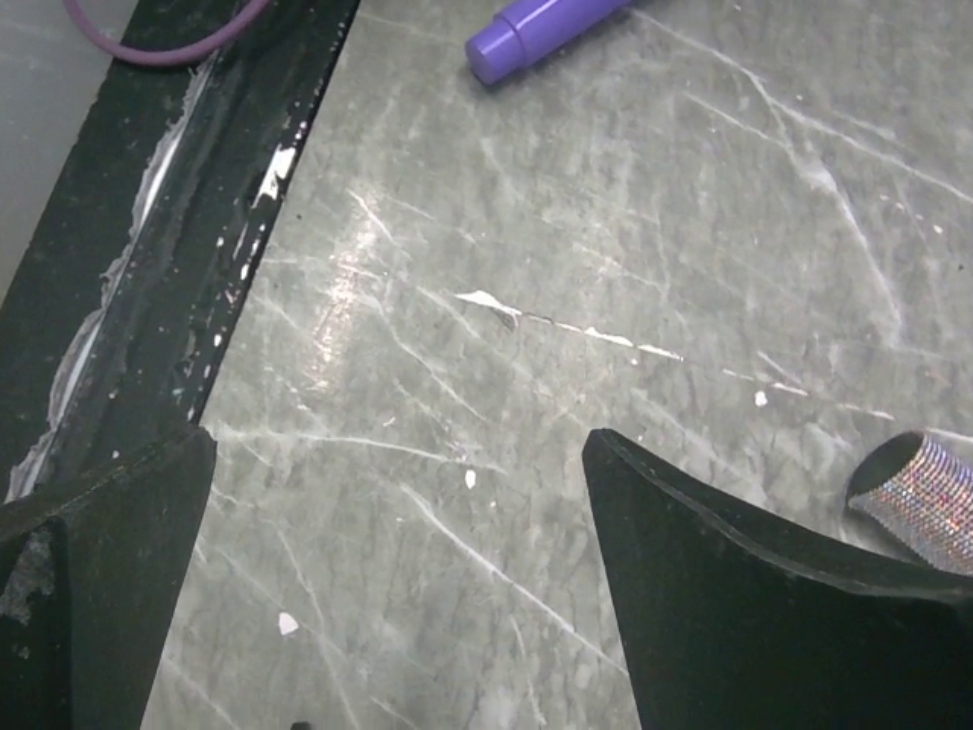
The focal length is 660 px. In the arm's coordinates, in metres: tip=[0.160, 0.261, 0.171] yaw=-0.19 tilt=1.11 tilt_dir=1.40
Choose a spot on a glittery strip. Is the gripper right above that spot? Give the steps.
Glittery strip: pixel (935, 505)
Going straight down, the gripper lands at: (423, 484)
Error right in the picture ~ 0.209 m
Error up in the picture ~ -0.011 m
Picture right, in the arm's axes = (cos(yaw), sin(yaw)) = (cos(-0.19), sin(-0.19)) = (0.982, -0.189)
Picture up, in the arm's axes = (-sin(yaw), cos(yaw)) = (0.189, 0.982)
Move = error right * picture right + error up * picture up = 0.209 * (0.982, -0.189) + (-0.011) * (0.189, 0.982) = (0.203, -0.050) m
Target = tip + move = (0.160, 0.261) + (0.203, -0.050) = (0.363, 0.211) m
Distance to move = sqrt(0.203**2 + (-0.050)**2) = 0.209 m
Lined up (within 0.02 m)? 0.209 >= 0.02, so no
